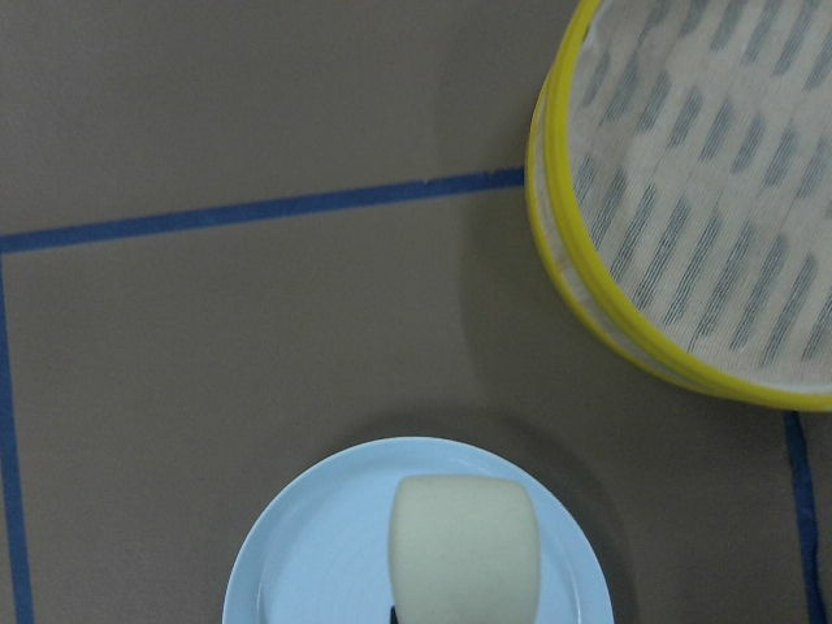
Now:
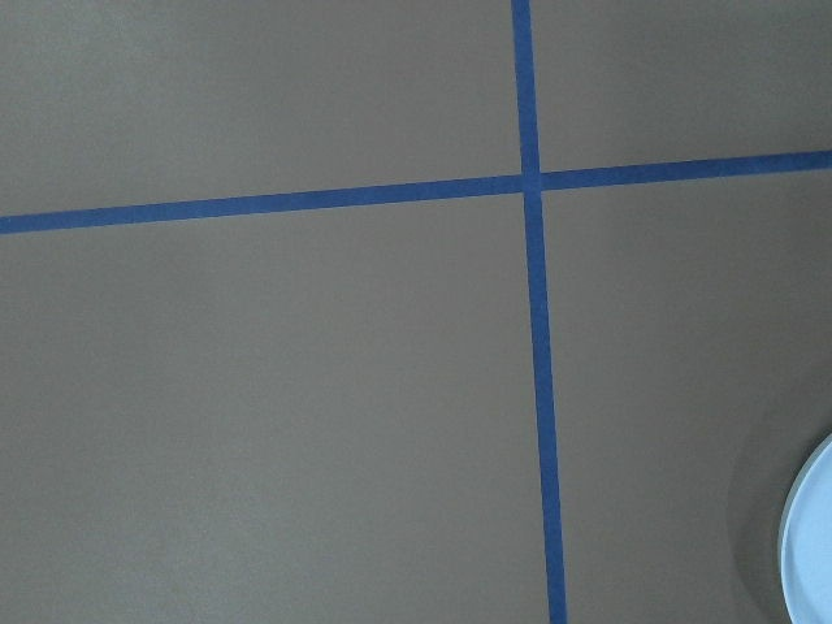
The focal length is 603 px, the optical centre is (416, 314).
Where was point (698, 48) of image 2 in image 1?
[135, 50]
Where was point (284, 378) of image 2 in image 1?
out of view
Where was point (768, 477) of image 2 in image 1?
[233, 520]
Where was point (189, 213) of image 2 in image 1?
out of view
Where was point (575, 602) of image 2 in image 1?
out of view
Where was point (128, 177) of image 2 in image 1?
out of view
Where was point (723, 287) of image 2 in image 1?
[172, 305]
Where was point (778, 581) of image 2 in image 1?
out of view
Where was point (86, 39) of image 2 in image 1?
out of view
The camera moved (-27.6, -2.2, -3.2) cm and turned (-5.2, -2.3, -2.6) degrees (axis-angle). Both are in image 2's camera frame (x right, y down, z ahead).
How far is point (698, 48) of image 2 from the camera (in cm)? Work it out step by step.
Same point in image 1: (135, 50)
Lens distortion: small
With the camera's turn undone = (135, 50) rotated by (5.2, 2.3, 2.6) degrees = (166, -25)
Disparity in x = 166 − 698 = -532 px
Pixels from centre = 166 − 416 = -250 px
Depth = (focal length × move right − pixels from centre × move ahead) ÷ disparity = (603 × (-27.6) − (-250) × (-3.2)) ÷ (-532) = (-16642.8 − 800) ÷ (-532) = -17442.8 ÷ (-532) = 32.8 cm
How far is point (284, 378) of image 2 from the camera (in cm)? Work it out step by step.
Same point in image 1: out of view, so can't triangulate
Estimated depth ≈ 35.1 cm
